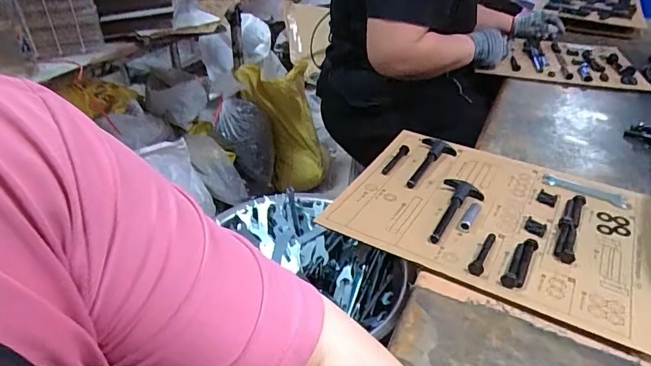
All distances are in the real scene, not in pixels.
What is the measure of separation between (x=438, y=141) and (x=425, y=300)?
34.8 centimetres

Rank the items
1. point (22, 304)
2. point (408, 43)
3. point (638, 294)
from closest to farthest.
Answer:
1. point (22, 304)
2. point (638, 294)
3. point (408, 43)

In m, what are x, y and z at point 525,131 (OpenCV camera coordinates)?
(0.367, -0.094, 0.833)

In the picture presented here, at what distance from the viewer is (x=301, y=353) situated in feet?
0.82

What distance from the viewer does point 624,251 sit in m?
0.56

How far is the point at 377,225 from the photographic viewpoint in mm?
581

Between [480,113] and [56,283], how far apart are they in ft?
3.56

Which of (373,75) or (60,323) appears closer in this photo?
(60,323)

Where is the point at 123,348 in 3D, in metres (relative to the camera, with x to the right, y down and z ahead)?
(-0.088, 0.072, 0.200)

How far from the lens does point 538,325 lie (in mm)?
461

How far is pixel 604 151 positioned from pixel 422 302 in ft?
1.69

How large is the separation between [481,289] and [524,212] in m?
0.17

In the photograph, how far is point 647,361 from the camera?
426 millimetres

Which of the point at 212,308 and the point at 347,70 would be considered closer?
the point at 212,308

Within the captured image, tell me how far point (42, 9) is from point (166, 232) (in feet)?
4.13

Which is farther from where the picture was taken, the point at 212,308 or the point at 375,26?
the point at 375,26

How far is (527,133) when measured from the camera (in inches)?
32.54

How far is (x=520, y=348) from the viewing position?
1.441ft

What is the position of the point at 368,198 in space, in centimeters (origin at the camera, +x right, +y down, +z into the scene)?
(6.1, 2.2, 63.6)

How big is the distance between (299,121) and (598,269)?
5.177 ft

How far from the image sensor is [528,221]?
0.59m

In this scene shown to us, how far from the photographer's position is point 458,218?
58.9cm

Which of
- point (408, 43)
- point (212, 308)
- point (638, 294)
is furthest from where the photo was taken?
point (408, 43)
